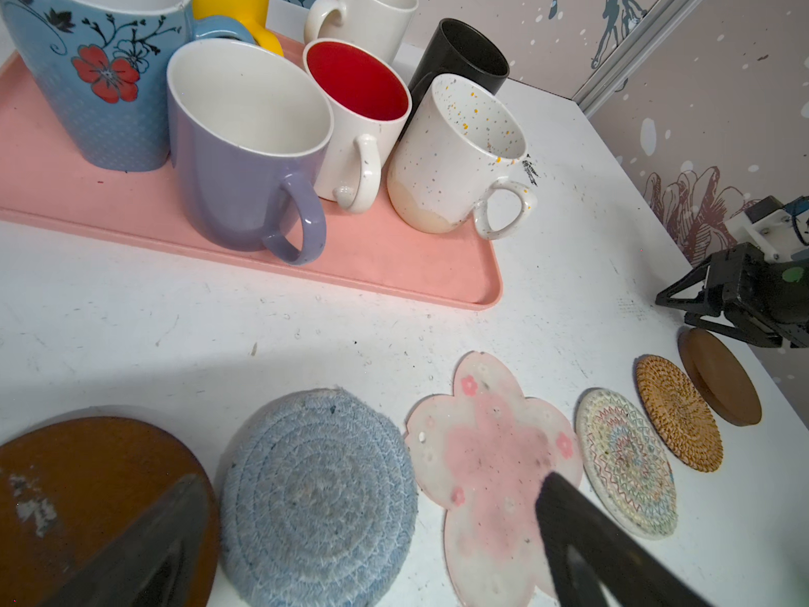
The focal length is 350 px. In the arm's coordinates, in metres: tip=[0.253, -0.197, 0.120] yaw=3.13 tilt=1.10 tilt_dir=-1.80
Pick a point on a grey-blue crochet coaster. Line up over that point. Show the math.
Grey-blue crochet coaster: pixel (318, 500)
Going straight down, the gripper lands at: (283, 513)
Gap right in the picture ≈ 0.018 m
Gap up in the picture ≈ 0.005 m
Picture right, in the arm's axes = (cos(yaw), sin(yaw)) = (cos(3.13), sin(3.13)) = (-1.000, 0.012)
Picture up, in the arm's axes = (-sin(yaw), cos(yaw)) = (-0.012, -1.000)
Move = gap right × picture right + gap up × picture up = 0.018 × (-1.000, 0.012) + 0.005 × (-0.012, -1.000) = (-0.018, -0.005) m
New position = tip + move = (0.253, -0.197) + (-0.018, -0.005) = (0.235, -0.202) m
Length of the move = √((-0.018)² + (-0.005)²) = 0.019 m
Already lined up (within 0.02 m)? 0.019 < 0.02, so yes
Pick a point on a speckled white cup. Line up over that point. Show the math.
Speckled white cup: pixel (458, 149)
Going straight down, the gripper lands at: (283, 513)
Gap right in the picture ≈ 0.079 m
Gap up in the picture ≈ 0.203 m
Picture right, in the arm's axes = (cos(yaw), sin(yaw)) = (cos(3.13), sin(3.13)) = (-1.000, 0.012)
Picture up, in the arm's axes = (-sin(yaw), cos(yaw)) = (-0.012, -1.000)
Move = gap right × picture right + gap up × picture up = 0.079 × (-1.000, 0.012) + 0.203 × (-0.012, -1.000) = (-0.081, -0.202) m
New position = tip + move = (0.253, -0.197) + (-0.081, -0.202) = (0.172, -0.399) m
Length of the move = √((-0.081)² + (-0.202)²) = 0.218 m
Already lined up (within 0.02 m)? 0.218 ≥ 0.02, so no
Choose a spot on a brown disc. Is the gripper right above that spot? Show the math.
Brown disc: pixel (17, 522)
Going straight down, the gripper lands at: (283, 513)
Gap right in the picture ≈ -0.104 m
Gap up in the picture ≈ -0.004 m
Picture right, in the arm's axes = (cos(yaw), sin(yaw)) = (cos(3.13), sin(3.13)) = (-1.000, 0.012)
Picture up, in the arm's axes = (-sin(yaw), cos(yaw)) = (-0.012, -1.000)
Move = gap right × picture right + gap up × picture up = -0.104 × (-1.000, 0.012) + (-0.004) × (-0.012, -1.000) = (0.104, 0.003) m
New position = tip + move = (0.253, -0.197) + (0.104, 0.003) = (0.357, -0.194) m
Length of the move = √(0.104² + 0.003²) = 0.104 m
Lined up (within 0.02 m)? 0.104 ≥ 0.02, so no
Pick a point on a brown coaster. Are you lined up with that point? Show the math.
Brown coaster: pixel (674, 404)
Going straight down, the gripper lands at: (283, 513)
Gap right in the picture ≈ 0.386 m
Gap up in the picture ≈ 0.092 m
Picture right, in the arm's axes = (cos(yaw), sin(yaw)) = (cos(3.13), sin(3.13)) = (-1.000, 0.012)
Picture up, in the arm's axes = (-sin(yaw), cos(yaw)) = (-0.012, -1.000)
Move = gap right × picture right + gap up × picture up = 0.386 × (-1.000, 0.012) + 0.092 × (-0.012, -1.000) = (-0.387, -0.087) m
New position = tip + move = (0.253, -0.197) + (-0.387, -0.087) = (-0.134, -0.284) m
Length of the move = √((-0.387)² + (-0.087)²) = 0.397 m
Lined up (within 0.02 m)? 0.397 ≥ 0.02, so no
